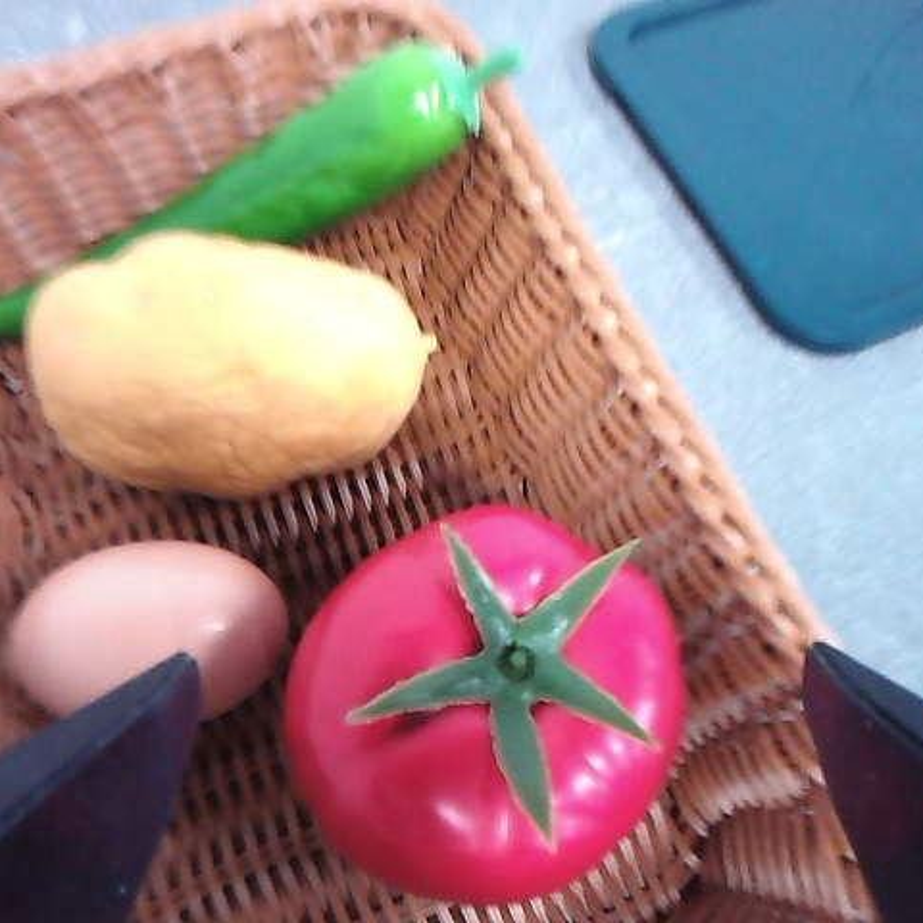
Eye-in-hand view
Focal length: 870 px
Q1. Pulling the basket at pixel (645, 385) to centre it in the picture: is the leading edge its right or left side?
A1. left

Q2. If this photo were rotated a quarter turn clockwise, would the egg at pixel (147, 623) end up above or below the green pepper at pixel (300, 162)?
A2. above

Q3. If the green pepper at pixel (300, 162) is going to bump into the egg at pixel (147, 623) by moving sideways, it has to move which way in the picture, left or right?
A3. left

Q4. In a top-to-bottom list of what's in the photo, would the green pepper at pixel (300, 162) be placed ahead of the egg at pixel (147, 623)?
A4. yes

